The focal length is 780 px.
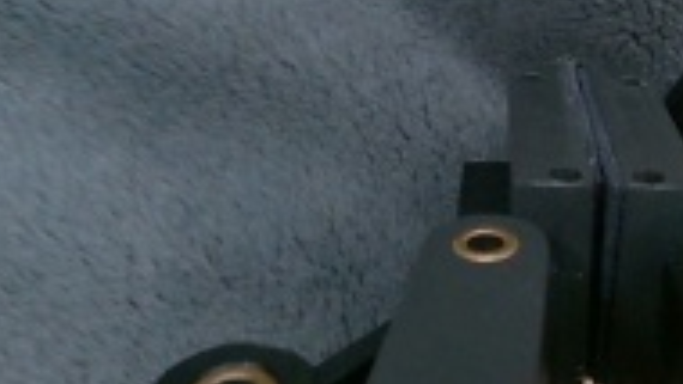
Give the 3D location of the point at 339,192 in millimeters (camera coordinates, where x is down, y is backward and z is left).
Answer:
(0, -101, 0)

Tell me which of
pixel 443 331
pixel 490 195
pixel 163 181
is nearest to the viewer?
pixel 443 331

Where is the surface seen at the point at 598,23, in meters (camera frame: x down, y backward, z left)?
(-0.022, -0.099, -0.034)

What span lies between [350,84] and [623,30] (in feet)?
0.12

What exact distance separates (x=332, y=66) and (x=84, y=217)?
35 mm

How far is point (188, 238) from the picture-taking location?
102 mm

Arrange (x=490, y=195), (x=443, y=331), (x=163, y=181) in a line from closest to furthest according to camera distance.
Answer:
(x=443, y=331), (x=490, y=195), (x=163, y=181)

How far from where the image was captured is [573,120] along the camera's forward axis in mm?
86

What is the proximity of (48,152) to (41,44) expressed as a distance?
0.01 m

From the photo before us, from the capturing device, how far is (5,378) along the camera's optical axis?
100 millimetres

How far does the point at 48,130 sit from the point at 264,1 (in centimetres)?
3.1

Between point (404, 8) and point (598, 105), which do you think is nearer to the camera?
point (598, 105)

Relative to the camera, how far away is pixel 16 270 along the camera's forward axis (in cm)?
10.3

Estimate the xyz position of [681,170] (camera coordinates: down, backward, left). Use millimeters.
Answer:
(-2, -72, -33)

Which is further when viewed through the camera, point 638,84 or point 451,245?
point 638,84

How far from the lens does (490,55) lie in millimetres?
107

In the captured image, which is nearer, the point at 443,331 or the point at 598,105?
the point at 443,331

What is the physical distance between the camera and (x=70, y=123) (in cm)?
10.8

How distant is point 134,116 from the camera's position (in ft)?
0.35

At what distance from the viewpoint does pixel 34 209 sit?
0.10 m

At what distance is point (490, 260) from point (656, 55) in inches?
1.88

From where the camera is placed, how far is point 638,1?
9.6 cm

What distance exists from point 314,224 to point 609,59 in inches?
1.75
